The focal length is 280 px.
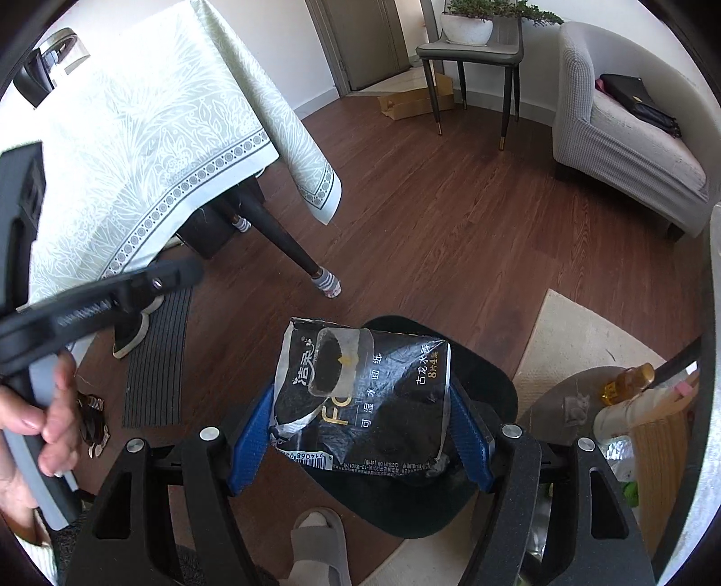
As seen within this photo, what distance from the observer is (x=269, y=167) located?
1.247 meters

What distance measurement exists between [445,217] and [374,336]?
0.766m

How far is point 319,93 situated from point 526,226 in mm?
1717

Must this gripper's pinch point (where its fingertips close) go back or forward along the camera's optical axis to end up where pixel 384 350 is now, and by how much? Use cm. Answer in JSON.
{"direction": "back", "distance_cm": 2.2}

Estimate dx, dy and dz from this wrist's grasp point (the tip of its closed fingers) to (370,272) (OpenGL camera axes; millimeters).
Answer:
(27, 121, -612)

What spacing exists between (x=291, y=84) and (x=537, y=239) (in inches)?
68.27

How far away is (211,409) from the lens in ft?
2.111

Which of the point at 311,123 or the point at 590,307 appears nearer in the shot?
the point at 590,307

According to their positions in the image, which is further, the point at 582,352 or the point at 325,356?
the point at 582,352

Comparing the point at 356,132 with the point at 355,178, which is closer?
the point at 355,178

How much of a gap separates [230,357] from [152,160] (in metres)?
0.596

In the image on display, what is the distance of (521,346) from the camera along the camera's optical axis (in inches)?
21.22

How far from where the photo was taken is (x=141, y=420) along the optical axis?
0.671 m

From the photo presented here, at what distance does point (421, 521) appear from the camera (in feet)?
0.787

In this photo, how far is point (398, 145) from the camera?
1061 millimetres

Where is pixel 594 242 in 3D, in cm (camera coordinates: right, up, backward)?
(71.8, 18.9, -60.5)

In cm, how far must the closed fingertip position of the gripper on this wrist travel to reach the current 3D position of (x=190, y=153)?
32.6

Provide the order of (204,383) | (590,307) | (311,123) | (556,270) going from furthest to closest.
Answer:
(311,123) → (204,383) → (556,270) → (590,307)

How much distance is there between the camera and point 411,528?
222 mm

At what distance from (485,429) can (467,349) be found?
0.234 meters

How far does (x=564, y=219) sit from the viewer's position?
670mm

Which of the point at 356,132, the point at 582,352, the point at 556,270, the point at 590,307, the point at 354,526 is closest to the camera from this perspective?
the point at 354,526

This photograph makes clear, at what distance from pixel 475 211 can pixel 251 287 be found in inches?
29.03

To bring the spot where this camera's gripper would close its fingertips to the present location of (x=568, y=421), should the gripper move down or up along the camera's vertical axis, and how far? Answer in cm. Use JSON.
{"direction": "down", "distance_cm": 15.5}

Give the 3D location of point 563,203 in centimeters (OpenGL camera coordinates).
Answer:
(68.9, 33.9, -70.1)

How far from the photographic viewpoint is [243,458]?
2.69 inches

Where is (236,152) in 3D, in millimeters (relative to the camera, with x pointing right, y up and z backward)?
(-153, 188, -281)
